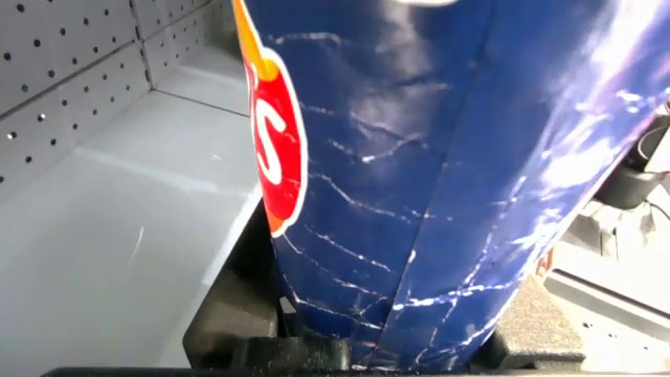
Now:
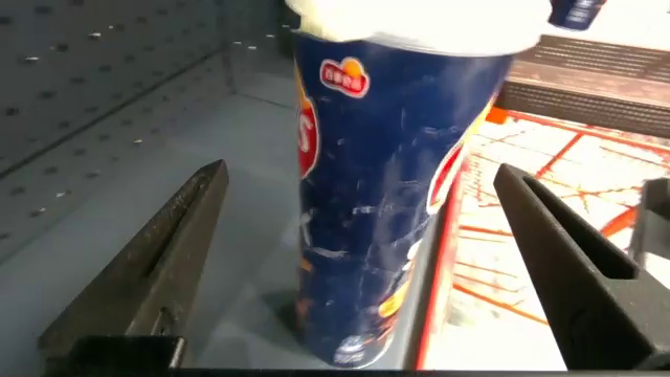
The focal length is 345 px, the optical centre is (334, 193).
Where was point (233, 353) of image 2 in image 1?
out of view
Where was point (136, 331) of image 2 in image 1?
on the gripper
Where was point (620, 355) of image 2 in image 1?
on the gripper
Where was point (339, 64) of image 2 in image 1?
moved
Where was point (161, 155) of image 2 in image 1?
[63, 171]
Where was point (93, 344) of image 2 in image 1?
on the gripper
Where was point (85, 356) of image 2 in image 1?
on the gripper
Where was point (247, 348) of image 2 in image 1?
out of view
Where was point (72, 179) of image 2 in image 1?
out of view
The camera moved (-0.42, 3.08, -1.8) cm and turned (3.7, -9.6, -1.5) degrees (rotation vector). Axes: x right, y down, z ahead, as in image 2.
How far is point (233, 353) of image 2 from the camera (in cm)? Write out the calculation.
Match in image 1: out of view, so can't triangulate
Estimated depth ≈ 20.2 cm
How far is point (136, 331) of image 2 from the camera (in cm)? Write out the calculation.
Match in image 1: it moves with the camera, so can't triangulate
Estimated depth ≈ 6.6 cm
